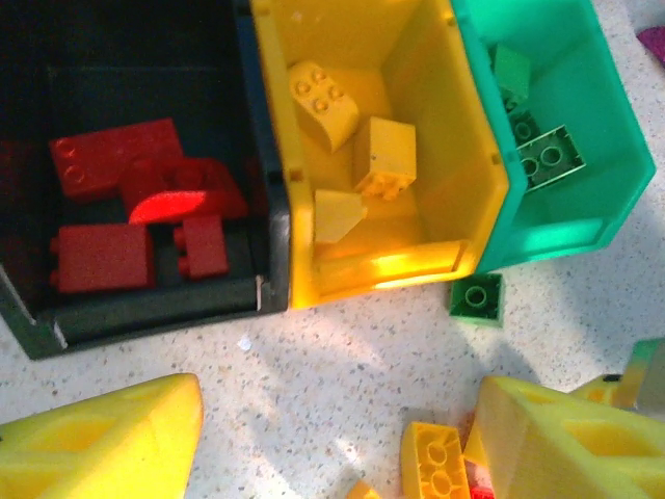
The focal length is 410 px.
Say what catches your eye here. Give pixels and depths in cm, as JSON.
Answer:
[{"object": "green bin", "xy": [541, 233], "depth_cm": 26.2}, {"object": "black bin", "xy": [135, 321], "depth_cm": 19.1}, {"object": "yellow bin", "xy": [383, 276], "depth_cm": 23.1}]

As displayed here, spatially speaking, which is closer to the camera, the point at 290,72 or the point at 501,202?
the point at 501,202

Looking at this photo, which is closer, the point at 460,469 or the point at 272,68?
the point at 272,68

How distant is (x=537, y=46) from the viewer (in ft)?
1.000

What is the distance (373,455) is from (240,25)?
0.812 feet

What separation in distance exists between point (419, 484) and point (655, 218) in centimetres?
32.4

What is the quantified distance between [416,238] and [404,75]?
4.45 inches

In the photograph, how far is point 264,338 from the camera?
0.240m

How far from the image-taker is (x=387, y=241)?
0.276m

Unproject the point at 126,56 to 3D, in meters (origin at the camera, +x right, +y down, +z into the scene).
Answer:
(-0.125, -0.116, 0.242)

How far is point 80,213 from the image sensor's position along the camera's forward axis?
8.68 inches

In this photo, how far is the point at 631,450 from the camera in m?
0.065

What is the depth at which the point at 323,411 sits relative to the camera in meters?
0.240

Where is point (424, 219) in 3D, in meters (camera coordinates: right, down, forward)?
(0.064, -0.020, 0.282)

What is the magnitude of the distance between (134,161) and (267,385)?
144 millimetres

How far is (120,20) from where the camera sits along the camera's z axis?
0.216m

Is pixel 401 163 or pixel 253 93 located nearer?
pixel 253 93

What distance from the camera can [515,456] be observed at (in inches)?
2.92
